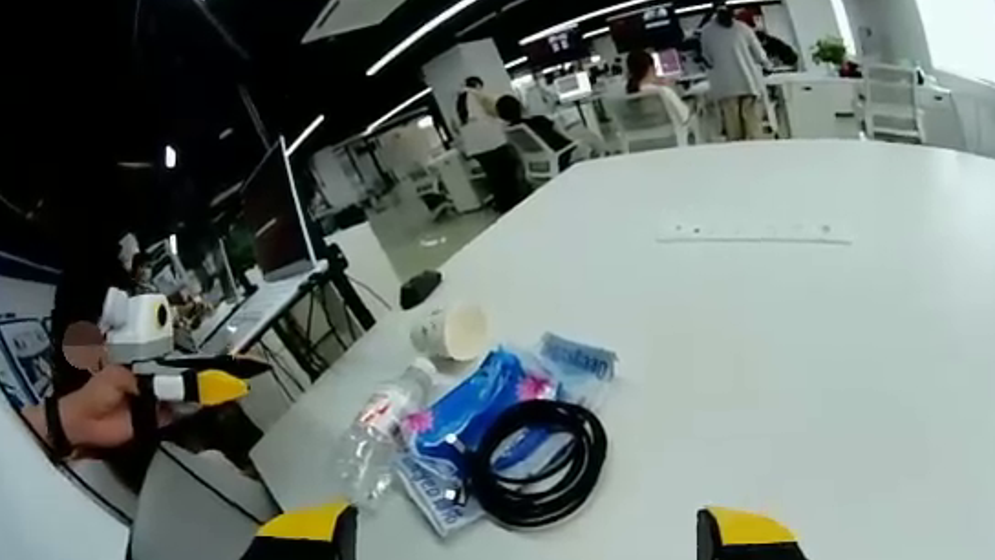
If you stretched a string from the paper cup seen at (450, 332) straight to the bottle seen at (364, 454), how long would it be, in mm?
169 mm
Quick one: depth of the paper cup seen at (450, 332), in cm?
44 cm
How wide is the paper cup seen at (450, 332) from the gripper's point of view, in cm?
6 cm
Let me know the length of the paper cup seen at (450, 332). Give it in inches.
4 in
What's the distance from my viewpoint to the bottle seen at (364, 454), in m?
0.36 m
